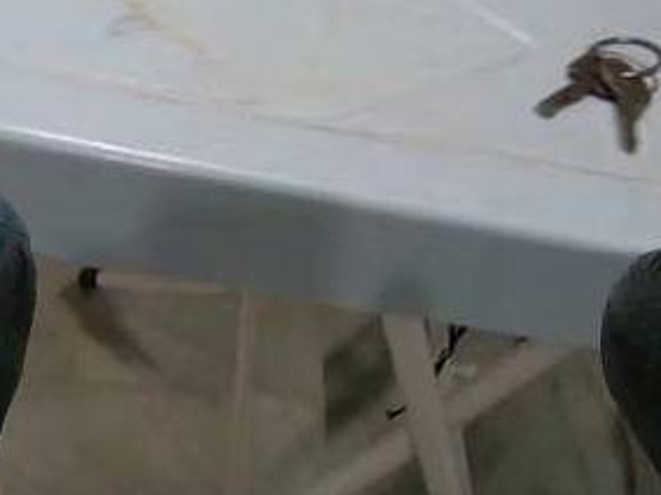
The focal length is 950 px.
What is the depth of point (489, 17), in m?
0.356
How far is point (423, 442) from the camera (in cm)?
64.5
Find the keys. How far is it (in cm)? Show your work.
Location: (603, 80)
Edges: (569, 68), (651, 102)
Size in pixels = sqrt((651 - 569)^2 + (102 - 68)^2) = 89 px
Real size: about 3.1 cm
Depth = focal length * real size / size in pixels = 950 * 3.1 / 89 = 33.1 cm
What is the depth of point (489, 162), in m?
0.290
